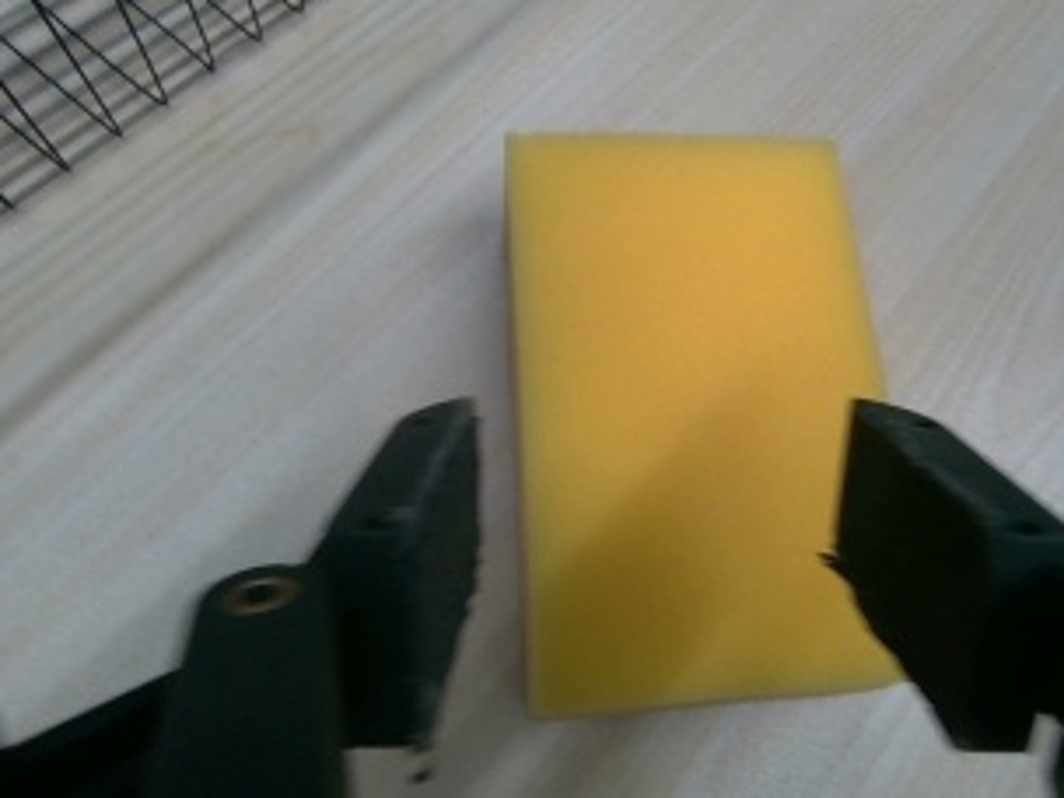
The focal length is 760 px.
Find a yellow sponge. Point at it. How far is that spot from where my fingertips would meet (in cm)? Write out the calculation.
Where the fingertips would meet: pixel (659, 456), depth: about 11.4 cm
Yellow sponge: pixel (694, 334), depth: about 14.1 cm
Ahead = object depth - fingertip depth = 14.1 - 11.4 = 2.7 cm
Right of the fingertips: about 0.9 cm
Down from the fingertips: about -2.1 cm
Distance = sqrt(ahead^2 + right^2 + down^2) = sqrt(2.7^2 + 0.9^2 + (-2.1)^2) = 3.5 cm
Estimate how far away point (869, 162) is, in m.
0.198
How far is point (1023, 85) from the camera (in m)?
0.216
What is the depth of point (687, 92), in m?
0.196
